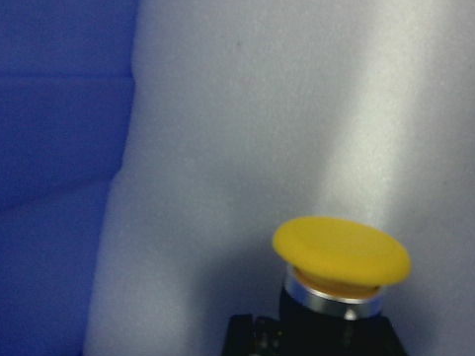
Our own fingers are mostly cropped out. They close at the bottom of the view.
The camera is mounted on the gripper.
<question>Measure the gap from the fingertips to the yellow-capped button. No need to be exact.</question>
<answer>2 inches</answer>
